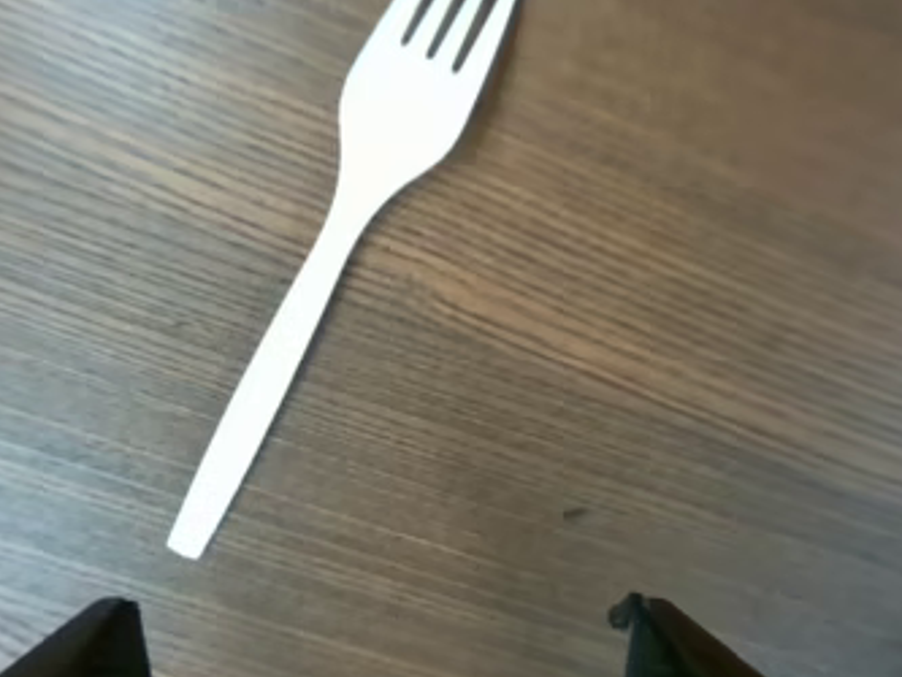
Q1. Along the tool's pointing axis, how far past the tip is the white fork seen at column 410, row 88?
1: 4 cm
2: 2 cm
3: 7 cm
4: 13 cm
A1. 4: 13 cm

Q2. Up or down in my own frame, to aim at the white fork?
1: down
2: up
A2. 2: up

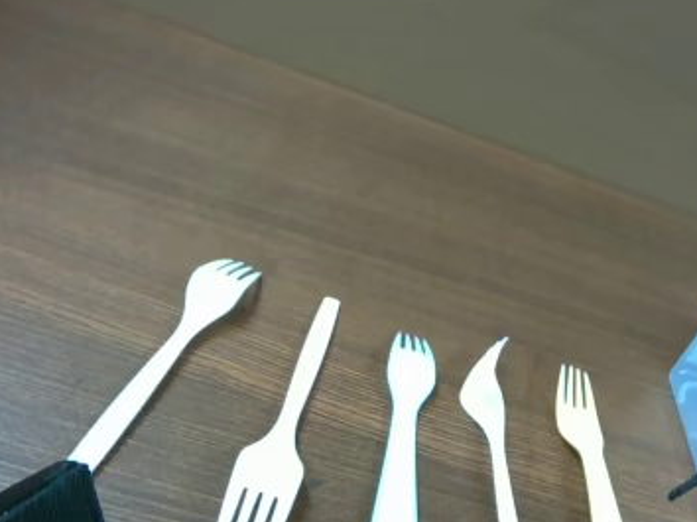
Q3. Along the tool's pointing axis, how far past the tip is the white plastic fork seen at column 221, row 278?
1: 23 cm
2: 11 cm
3: 49 cm
4: 106 cm
A3. 1: 23 cm

